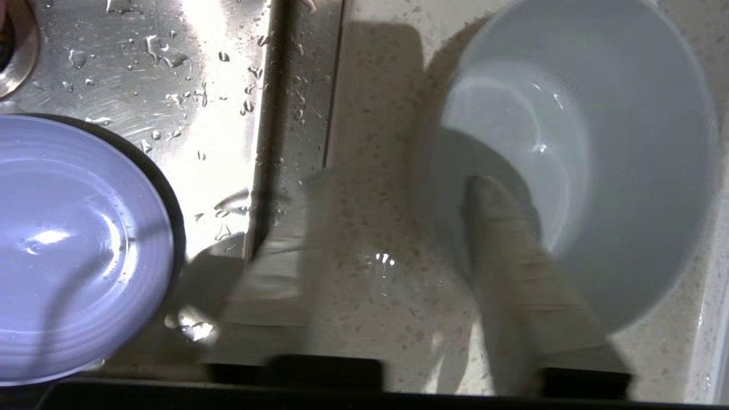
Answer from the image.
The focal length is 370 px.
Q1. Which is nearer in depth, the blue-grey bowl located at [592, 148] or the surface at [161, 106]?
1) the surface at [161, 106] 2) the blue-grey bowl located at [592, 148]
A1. 2) the blue-grey bowl located at [592, 148]

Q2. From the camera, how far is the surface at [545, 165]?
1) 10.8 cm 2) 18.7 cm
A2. 2) 18.7 cm

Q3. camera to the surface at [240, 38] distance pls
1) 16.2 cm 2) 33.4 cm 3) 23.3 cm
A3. 2) 33.4 cm

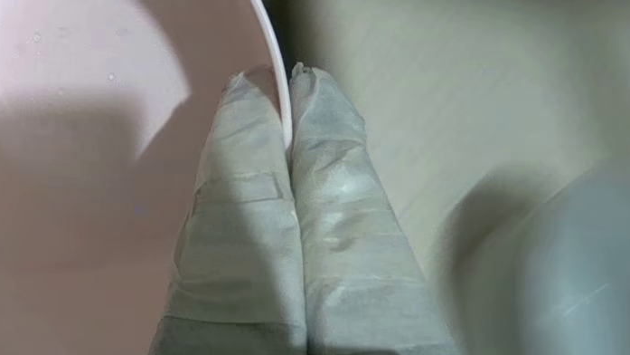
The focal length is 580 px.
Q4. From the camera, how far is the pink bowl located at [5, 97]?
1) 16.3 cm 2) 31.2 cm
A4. 1) 16.3 cm

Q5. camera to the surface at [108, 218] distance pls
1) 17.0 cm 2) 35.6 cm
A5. 1) 17.0 cm

